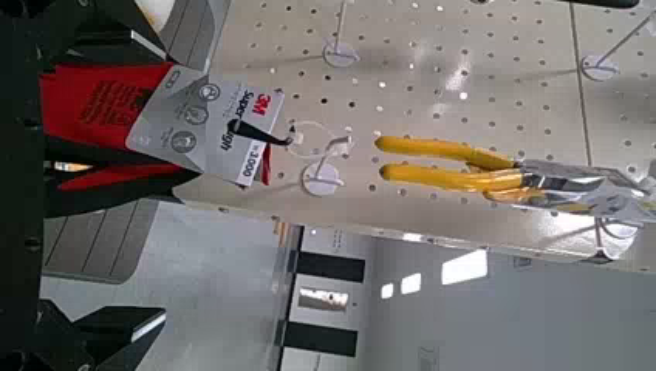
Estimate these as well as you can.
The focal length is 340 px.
How much is the distance from the spot at x=625, y=47 to the spot at x=472, y=50, in cm? Answer: 17.7
What's the depth to the spot at x=625, y=47, in cm? Answer: 37.7
Is distance camera to the spot at x=639, y=119 smaller than 80 cm? Answer: Yes.
